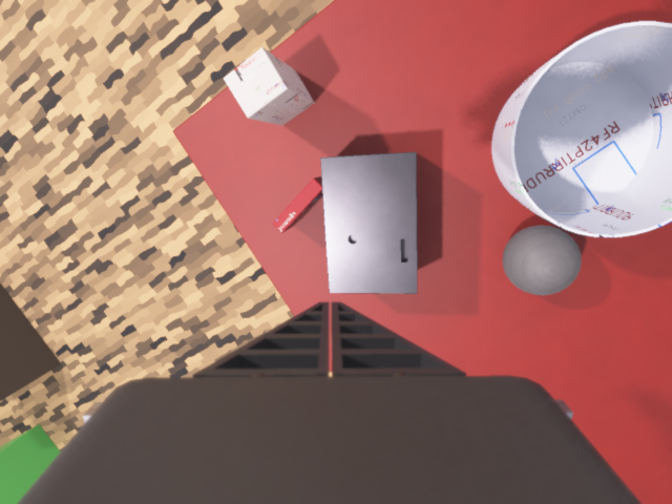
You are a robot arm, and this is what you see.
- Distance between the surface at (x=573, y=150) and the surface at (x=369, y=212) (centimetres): 20.9 cm
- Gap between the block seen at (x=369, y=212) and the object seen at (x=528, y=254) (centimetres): 8.3 cm
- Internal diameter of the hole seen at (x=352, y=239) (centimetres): 0.9 cm
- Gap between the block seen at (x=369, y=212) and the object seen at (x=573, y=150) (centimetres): 7.1 cm
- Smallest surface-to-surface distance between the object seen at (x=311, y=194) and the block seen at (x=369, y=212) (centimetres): 0.6 cm
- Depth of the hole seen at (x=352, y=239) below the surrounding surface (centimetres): 0.7 cm
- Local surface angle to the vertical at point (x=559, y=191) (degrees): 90°
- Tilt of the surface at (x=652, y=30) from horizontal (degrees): 90°
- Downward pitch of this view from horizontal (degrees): 72°
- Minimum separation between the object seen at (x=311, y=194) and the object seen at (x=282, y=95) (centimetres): 6.8 cm
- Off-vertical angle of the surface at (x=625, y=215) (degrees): 2°
